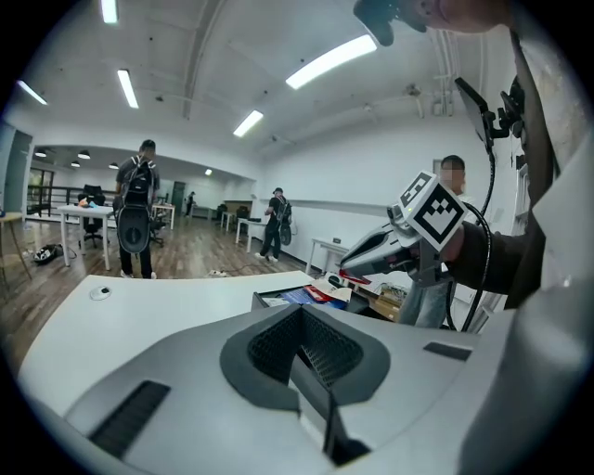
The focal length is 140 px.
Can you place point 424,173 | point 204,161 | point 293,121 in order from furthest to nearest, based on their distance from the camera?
point 204,161 → point 293,121 → point 424,173

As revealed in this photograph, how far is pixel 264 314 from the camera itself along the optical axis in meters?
0.085

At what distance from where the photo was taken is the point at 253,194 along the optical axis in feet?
15.159

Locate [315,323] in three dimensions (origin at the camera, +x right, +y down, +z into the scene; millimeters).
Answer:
(11, 59, 85)

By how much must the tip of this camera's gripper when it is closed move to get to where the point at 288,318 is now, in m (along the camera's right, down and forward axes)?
(-0.015, 0.002, -0.023)

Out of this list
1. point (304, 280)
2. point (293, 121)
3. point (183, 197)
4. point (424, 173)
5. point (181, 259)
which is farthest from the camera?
point (183, 197)

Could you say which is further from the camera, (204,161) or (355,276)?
(204,161)

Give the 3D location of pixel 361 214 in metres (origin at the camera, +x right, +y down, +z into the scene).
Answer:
(1.034, -0.356, 2.204)

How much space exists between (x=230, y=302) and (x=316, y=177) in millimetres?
2992

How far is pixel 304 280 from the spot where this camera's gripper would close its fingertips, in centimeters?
46.2

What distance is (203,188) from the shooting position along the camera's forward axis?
4805 millimetres

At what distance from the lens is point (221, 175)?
5077mm

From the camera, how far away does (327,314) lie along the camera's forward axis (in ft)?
0.284

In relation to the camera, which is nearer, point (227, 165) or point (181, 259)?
point (181, 259)

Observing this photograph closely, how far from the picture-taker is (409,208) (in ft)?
0.449

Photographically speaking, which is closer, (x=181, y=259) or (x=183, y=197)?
(x=181, y=259)

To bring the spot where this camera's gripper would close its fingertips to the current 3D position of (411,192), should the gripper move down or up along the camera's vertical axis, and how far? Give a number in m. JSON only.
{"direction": "up", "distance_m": 0.112}

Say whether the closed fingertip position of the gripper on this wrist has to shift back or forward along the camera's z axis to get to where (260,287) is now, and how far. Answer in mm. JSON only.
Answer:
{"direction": "forward", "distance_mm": 324}

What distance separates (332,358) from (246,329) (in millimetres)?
54

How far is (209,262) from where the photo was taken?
2.191 metres

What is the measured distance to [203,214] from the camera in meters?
5.175

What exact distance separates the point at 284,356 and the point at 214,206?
21.167 feet

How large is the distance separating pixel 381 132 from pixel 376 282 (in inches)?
98.65

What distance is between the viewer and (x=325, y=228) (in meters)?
2.731

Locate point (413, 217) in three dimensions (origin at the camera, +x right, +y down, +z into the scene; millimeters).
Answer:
(125, -20, 129)

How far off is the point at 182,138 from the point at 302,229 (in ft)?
13.471

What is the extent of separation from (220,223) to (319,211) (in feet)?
15.261
